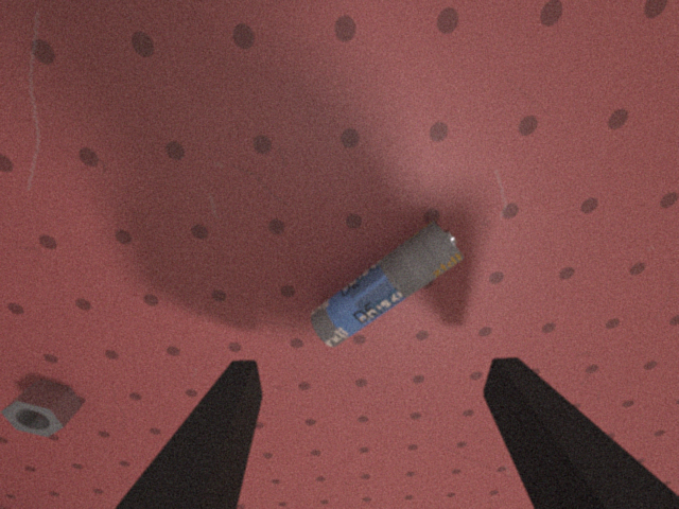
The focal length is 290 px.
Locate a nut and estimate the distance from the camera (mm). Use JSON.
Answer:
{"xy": [45, 402], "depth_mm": 112}

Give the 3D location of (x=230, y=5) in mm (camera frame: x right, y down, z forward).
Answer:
(-25, -57, 66)

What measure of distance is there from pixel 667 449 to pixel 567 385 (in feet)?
0.278

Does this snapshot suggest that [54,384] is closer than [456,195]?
No

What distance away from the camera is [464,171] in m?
0.084

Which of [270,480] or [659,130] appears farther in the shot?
[270,480]

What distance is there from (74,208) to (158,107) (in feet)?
0.137

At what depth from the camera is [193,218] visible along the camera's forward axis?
8.9cm

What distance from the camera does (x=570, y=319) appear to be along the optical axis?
10.9cm

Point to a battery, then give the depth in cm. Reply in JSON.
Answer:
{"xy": [386, 284], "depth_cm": 8.5}

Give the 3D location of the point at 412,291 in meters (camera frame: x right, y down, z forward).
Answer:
(0.021, 0.011, 0.086)

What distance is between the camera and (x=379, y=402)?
12.8 cm

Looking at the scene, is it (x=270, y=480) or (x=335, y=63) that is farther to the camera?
(x=270, y=480)

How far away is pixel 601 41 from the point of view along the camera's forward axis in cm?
7.0

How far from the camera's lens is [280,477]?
0.505ft

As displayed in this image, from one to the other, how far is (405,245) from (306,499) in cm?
16.7

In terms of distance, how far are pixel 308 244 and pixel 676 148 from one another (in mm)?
109

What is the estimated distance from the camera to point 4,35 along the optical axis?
0.068 meters

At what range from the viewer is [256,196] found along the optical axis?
8.6 cm
